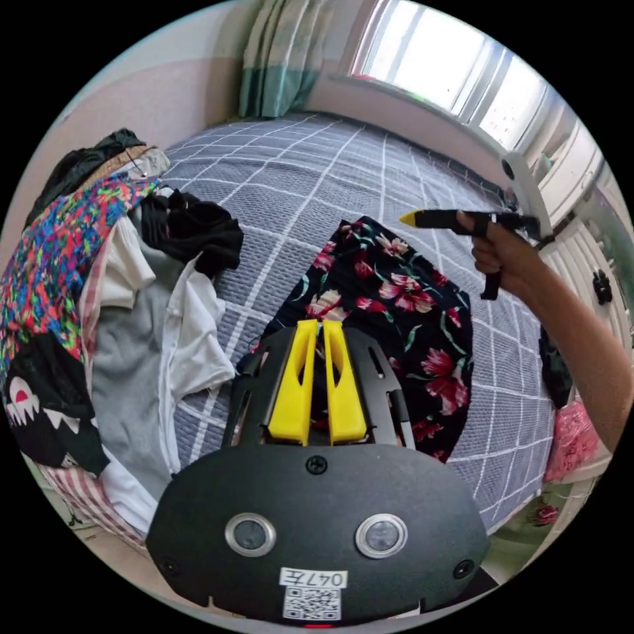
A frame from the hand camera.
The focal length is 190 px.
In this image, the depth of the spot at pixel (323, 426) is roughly 21.1 cm.
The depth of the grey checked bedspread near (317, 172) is 44.5 cm.
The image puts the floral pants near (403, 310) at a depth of 25.8 cm.
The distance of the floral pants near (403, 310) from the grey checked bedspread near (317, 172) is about 48.5 cm.
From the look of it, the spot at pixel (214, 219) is 23.8 cm from the camera.
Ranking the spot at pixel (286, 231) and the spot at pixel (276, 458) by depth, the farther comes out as the spot at pixel (286, 231).
